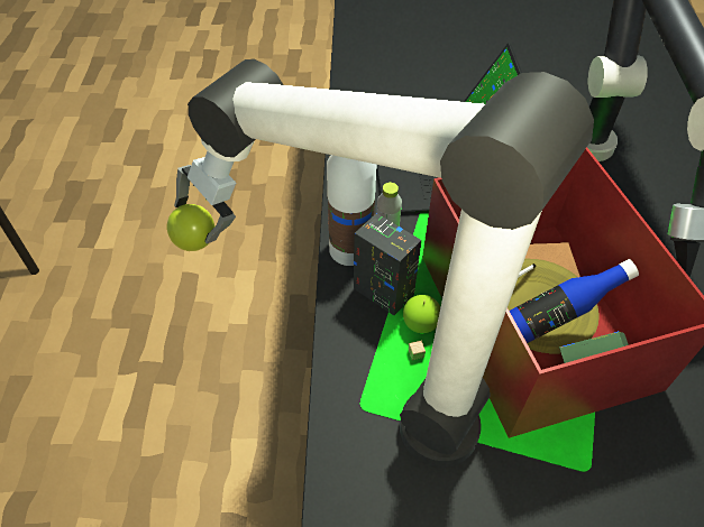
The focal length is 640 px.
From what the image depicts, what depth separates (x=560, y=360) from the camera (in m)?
1.150

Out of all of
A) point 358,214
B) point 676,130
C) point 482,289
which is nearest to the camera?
point 482,289

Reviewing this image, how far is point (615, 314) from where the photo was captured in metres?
1.204

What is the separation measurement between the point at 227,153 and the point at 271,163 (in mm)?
1460

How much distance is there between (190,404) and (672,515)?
1.220 meters

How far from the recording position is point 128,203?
2.237 m

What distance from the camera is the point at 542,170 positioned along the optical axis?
524 millimetres

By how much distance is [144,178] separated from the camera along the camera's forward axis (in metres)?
2.313

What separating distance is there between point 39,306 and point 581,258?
1.575 metres

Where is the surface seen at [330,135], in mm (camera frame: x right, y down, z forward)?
(-24, -145, 726)

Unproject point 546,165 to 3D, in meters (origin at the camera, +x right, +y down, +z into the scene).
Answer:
(0.159, -0.081, 0.528)

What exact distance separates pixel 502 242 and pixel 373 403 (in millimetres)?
549

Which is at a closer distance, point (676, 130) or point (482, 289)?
point (482, 289)

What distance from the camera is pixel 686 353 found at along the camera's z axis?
100.4cm

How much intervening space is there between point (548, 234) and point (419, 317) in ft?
1.246

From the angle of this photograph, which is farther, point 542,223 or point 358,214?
point 542,223

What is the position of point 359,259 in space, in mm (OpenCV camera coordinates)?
(14, -7, 1163)

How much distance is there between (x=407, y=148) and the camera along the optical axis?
25.17 inches

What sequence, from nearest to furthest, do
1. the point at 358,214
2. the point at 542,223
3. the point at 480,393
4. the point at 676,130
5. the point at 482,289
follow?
the point at 482,289
the point at 480,393
the point at 358,214
the point at 542,223
the point at 676,130

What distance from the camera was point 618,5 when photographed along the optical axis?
4.183 feet

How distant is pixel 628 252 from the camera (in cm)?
112.3

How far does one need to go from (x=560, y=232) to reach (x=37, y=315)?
1530mm

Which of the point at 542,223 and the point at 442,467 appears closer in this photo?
the point at 442,467
